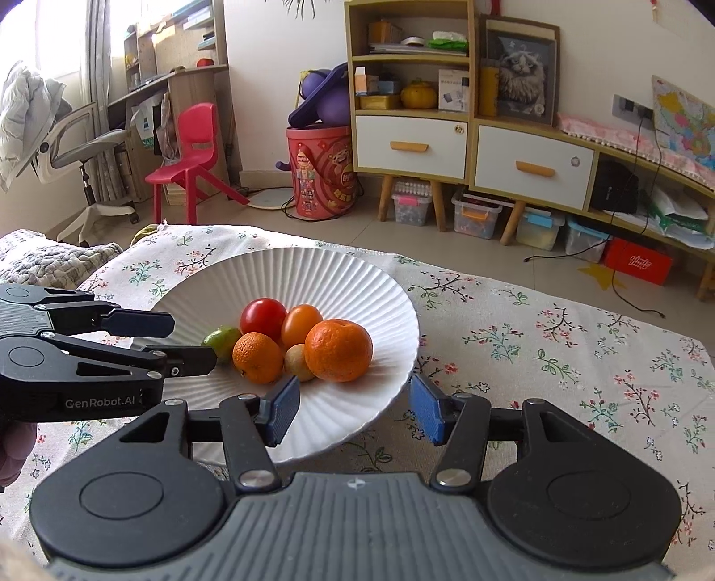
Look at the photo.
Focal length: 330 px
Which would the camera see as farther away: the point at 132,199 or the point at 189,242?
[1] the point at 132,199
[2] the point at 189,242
1

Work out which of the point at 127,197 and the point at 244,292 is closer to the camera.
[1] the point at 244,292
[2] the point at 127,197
1

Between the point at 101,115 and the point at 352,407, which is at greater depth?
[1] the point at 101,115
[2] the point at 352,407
1

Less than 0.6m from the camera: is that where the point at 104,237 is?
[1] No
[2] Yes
1

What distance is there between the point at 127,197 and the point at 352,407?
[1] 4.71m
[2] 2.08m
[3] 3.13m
2

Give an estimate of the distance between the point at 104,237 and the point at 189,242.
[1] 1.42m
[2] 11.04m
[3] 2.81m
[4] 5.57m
1

